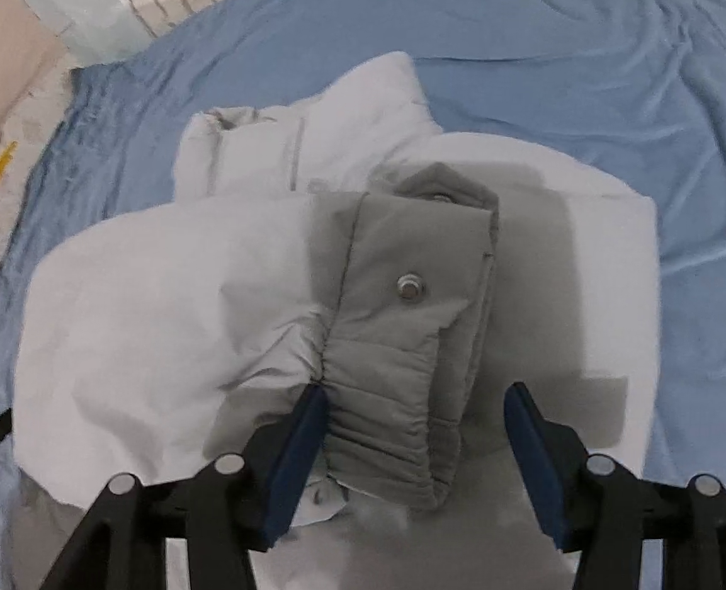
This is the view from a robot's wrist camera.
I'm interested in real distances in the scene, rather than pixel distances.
est. distance point column 441, row 48 to point column 412, row 462 = 35.6 cm.
point column 441, row 48 farther than point column 412, row 462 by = 20.6 cm.
depth at point column 532, row 58 = 25.8 cm.
additional distance point column 605, row 28 beyond point column 267, row 415 = 12.5 cm.
point column 373, row 228 camera range = 12.0 cm.
